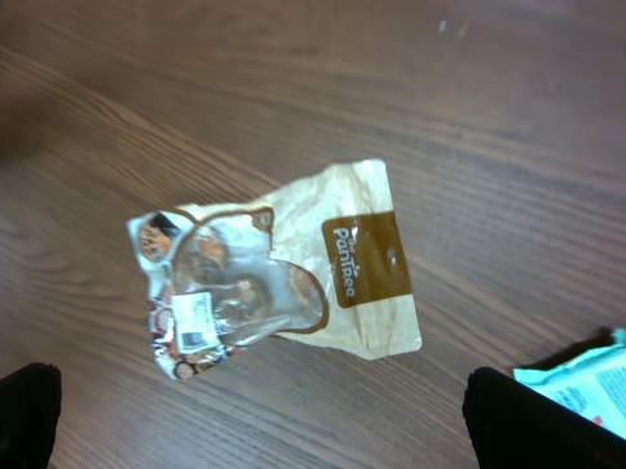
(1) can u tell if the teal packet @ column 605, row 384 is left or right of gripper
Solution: right
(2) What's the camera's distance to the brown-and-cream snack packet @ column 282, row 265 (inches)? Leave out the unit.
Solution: 13.6
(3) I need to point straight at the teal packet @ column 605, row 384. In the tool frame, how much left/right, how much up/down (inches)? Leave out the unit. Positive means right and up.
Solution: 8.9, -5.4
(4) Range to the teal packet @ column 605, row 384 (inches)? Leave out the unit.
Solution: 11.0
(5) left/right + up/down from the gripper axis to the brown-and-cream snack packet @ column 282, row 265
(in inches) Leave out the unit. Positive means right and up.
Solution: 0.5, -3.8
